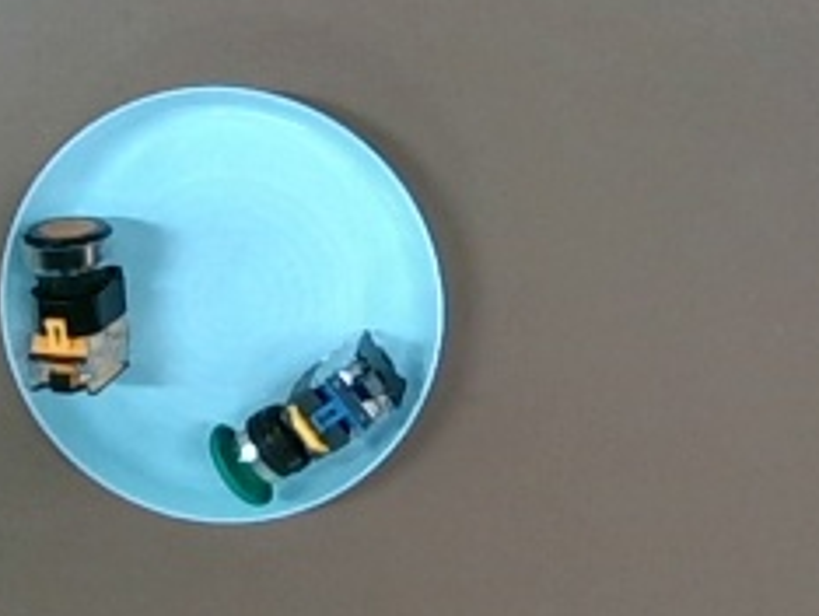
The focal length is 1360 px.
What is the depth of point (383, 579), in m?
0.591
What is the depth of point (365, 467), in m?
0.562
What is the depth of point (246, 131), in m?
0.567
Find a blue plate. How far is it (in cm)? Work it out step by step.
Position in the image: (166, 183)
Opposite edges: (1, 306), (446, 306)
Span in the image = 446 − 1 = 445 px
Actual span ≈ 18.5 cm
Distance from the camera = focal length × actual span / span in the image = 1360 × 18.5 / 445 = 56.5 cm
